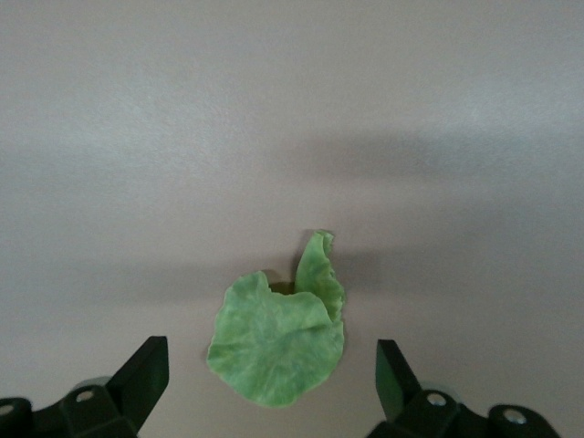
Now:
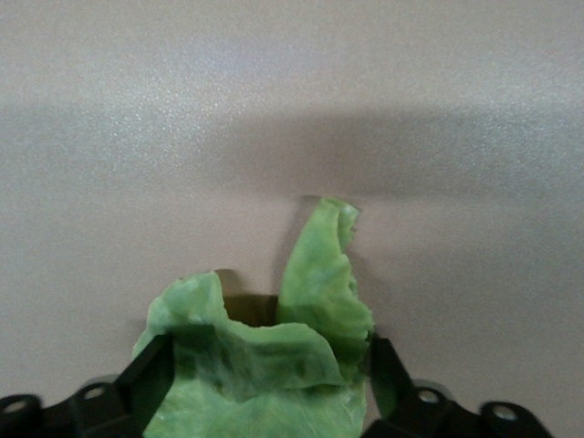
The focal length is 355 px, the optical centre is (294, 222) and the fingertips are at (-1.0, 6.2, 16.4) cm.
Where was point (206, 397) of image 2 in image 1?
[257, 340]
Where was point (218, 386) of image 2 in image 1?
[264, 332]
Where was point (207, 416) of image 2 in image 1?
[258, 351]
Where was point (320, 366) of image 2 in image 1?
[319, 314]
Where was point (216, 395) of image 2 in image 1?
[263, 338]
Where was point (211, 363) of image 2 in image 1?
[259, 320]
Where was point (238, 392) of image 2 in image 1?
[275, 335]
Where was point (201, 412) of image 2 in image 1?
[254, 349]
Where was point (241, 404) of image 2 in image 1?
[276, 342]
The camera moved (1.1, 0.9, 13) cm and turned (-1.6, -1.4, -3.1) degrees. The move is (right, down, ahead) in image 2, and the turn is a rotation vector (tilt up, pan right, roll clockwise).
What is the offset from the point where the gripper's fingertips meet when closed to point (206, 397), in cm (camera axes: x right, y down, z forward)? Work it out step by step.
Same point in image 1: (257, 340)
Lens distortion: small
With the camera's turn undone = (257, 340) rotated by (1.6, 1.4, 3.1) degrees = (260, 327)
Shift in y = 327 - 397 = -70 px
Pixels from centre = 327 - 222 = 105 px
Depth = (focal length * move down - pixels from centre * move ahead) / shift = (355 * 0.9 - 105 * 13) / (-70) = (319.5 - 1365) / (-70) = -1045.5 / (-70) = 14.9 cm
Right of the camera = (x - centre x) * depth / focal length = (206 - 294) * 14.9 / 355 = -3.7 cm
Down from the camera = (y - centre y) * depth / focal length = (397 - 222) * 14.9 / 355 = 7.3 cm
From the fingertips = (right, down, depth) - fingertips = (-3.7, 7.3, 14.9) - (-1.0, 6.2, 16.4) = (-2.7, 1.1, -1.5) cm
Between the fingers? maybe
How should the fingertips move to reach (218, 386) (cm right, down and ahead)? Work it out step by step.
Same point in image 1: (264, 332)
Lens distortion: small
With the camera's turn undone = (264, 332) rotated by (1.6, 1.4, 3.1) degrees = (267, 320)
Shift in y = 320 - 386 = -66 px
Pixels from centre = 320 - 222 = 98 px
Depth = (focal length * move down - pixels from centre * move ahead) / shift = (355 * 0.9 - 98 * 13) / (-66) = (319.5 - 1274) / (-66) = -954.5 / (-66) = 14.5 cm
Right of the camera = (x - centre x) * depth / focal length = (218 - 294) * 14.5 / 355 = -3.1 cm
Down from the camera = (y - centre y) * depth / focal length = (386 - 222) * 14.5 / 355 = 6.7 cm
From the fingertips = (right, down, depth) - fingertips = (-3.1, 6.7, 14.5) - (-1.0, 6.2, 16.4) = (-2.1, 0.5, -1.9) cm
Between the fingers? maybe
